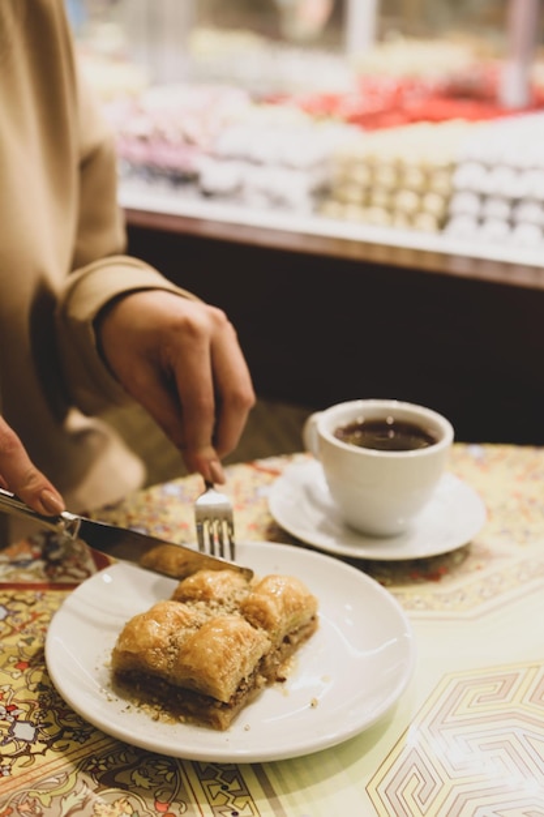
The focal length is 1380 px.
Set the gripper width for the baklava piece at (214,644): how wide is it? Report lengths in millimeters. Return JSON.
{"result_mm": 75}
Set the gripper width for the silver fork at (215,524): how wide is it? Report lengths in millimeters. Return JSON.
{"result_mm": 23}
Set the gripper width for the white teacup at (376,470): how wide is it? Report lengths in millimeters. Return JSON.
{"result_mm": 93}
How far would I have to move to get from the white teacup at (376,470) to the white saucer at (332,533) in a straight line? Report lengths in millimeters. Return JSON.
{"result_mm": 58}
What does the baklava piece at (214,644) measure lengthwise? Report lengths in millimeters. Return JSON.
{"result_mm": 112}
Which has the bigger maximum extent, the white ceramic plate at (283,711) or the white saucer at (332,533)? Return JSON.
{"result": "white ceramic plate"}
